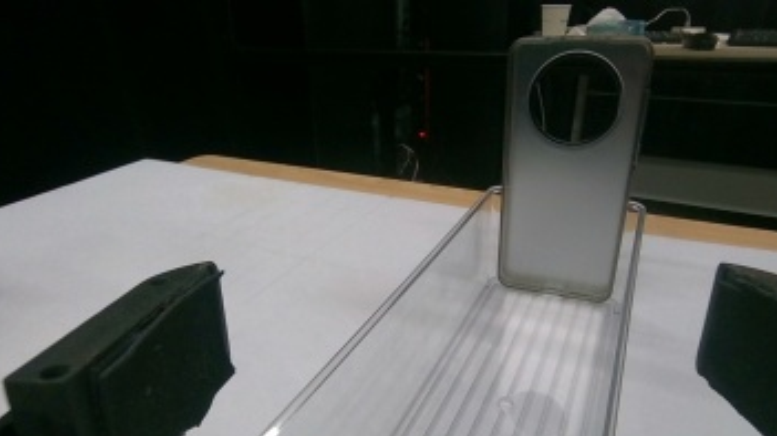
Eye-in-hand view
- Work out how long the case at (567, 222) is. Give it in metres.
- about 0.167m
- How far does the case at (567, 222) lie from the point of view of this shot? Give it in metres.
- about 0.322m
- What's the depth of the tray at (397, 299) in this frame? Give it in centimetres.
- about 21.9cm
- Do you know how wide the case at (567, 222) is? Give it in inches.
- about 3.2in
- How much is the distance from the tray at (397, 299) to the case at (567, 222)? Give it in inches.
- about 6.1in
